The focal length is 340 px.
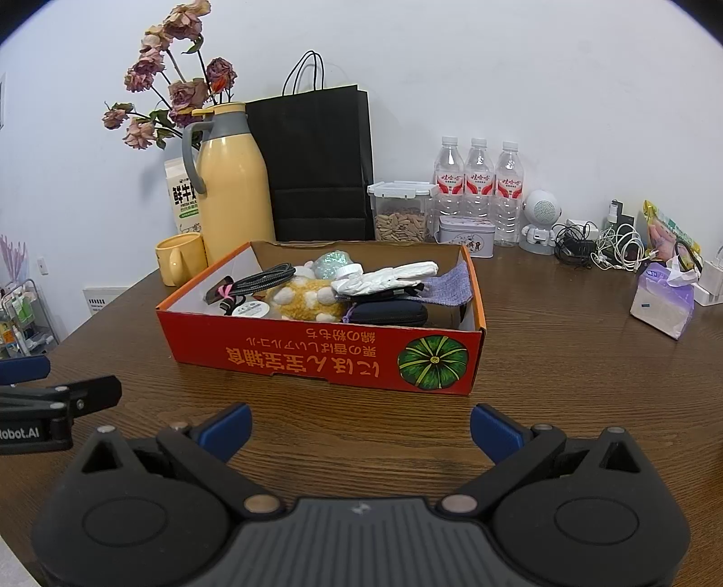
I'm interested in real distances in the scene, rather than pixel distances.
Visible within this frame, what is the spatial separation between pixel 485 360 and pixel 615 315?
0.872 feet

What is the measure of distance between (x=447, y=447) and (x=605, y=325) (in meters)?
0.32

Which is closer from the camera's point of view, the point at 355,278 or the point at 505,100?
the point at 355,278

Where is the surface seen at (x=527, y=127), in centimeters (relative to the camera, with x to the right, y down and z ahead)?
(35.0, -42.2, 56.0)

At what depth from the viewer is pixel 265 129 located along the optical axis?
1.895 feet

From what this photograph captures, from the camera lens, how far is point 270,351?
0.30m

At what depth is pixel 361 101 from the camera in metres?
0.53

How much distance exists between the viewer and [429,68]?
53.6cm

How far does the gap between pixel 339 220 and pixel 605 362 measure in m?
0.52

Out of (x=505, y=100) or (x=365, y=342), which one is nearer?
(x=365, y=342)

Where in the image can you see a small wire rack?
(23, 316)

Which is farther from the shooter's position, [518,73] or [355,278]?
[518,73]

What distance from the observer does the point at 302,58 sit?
0.56m

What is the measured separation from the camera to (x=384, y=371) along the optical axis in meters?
0.29

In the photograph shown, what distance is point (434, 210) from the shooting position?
0.61 meters

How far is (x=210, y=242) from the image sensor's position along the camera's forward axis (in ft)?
1.82

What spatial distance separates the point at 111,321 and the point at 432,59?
79.2 centimetres

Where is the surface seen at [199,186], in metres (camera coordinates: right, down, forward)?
(-0.273, -0.234, 0.482)
